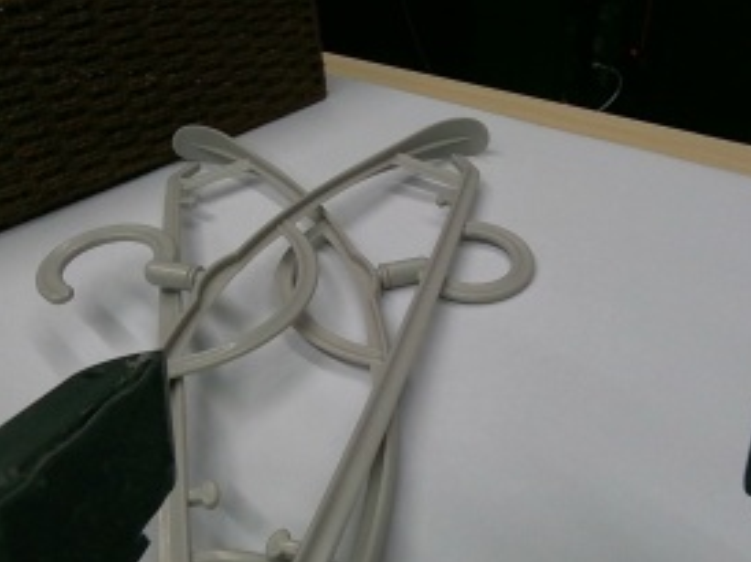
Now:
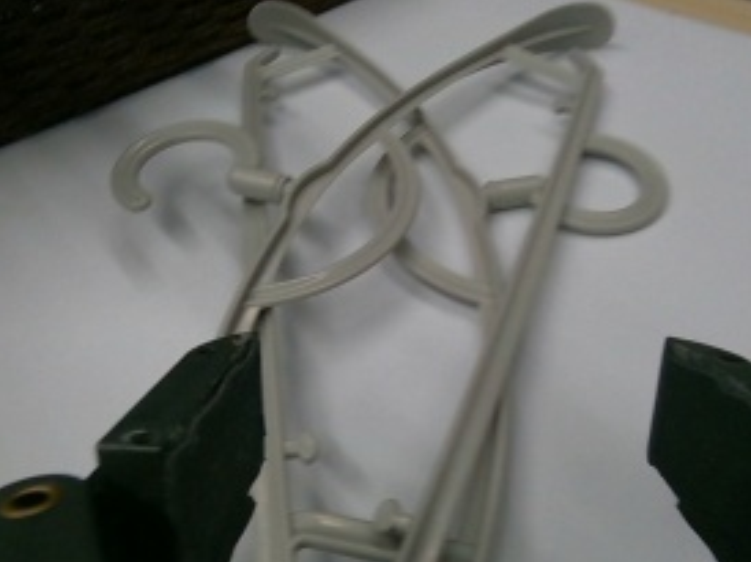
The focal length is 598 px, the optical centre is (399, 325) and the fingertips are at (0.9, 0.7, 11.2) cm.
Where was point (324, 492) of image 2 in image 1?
[224, 533]
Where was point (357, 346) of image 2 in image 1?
[263, 411]
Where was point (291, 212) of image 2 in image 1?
[202, 295]
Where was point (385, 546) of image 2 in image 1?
out of view
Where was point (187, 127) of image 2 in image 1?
[110, 230]
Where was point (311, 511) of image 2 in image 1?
[210, 549]
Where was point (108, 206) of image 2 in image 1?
[34, 305]
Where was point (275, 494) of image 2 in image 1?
[177, 537]
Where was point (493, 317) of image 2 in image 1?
[380, 372]
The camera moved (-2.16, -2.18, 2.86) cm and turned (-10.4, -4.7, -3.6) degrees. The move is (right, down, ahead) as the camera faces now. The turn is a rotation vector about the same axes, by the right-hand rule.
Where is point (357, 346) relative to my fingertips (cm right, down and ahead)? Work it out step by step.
Match in image 1: (263, 411)
Lens distortion: small
Without the rotation = (263, 411) rotated by (10.4, 4.7, 3.6) degrees = (313, 294)
Shift in y = 294 - 346 = -52 px
Pixels from centre = 294 - 325 = -31 px
Depth = (focal length · move down - pixels from centre · move ahead) / shift = (598 · (-2.18) - (-31) · 2.86) / (-52) = (-1303.64 - (-88.66)) / (-52) = -1214.98 / (-52) = 23.4 cm
Right of the camera = (x - centre x) · depth / focal length = (357 - 399) · 23.4 / 598 = -1.6 cm
Down from the camera = (y - centre y) · depth / focal length = (346 - 325) · 23.4 / 598 = 0.8 cm
Offset = (right, down, depth) - fingertips = (-1.6, 0.8, 23.4) - (0.9, 0.7, 11.2) = (-2.5, 0.1, 12.2) cm
Between the fingers? no
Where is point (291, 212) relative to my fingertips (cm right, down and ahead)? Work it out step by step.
Match in image 1: (202, 295)
Lens distortion: small
Without the rotation = (202, 295) rotated by (10.4, 4.7, 3.6) degrees = (256, 175)
Shift in y = 175 - 212 = -37 px
Pixels from centre = 175 - 325 = -150 px
Depth = (focal length · move down - pixels from centre · move ahead) / shift = (598 · (-2.18) - (-150) · 2.86) / (-37) = (-1303.64 - (-429)) / (-37) = -874.64 / (-37) = 23.6 cm
Right of the camera = (x - centre x) · depth / focal length = (291 - 399) · 23.6 / 598 = -4.3 cm
Down from the camera = (y - centre y) · depth / focal length = (212 - 325) · 23.6 / 598 = -4.5 cm
Offset = (right, down, depth) - fingertips = (-4.3, -4.5, 23.6) - (0.9, 0.7, 11.2) = (-5.2, -5.2, 12.4) cm
Between the fingers? no
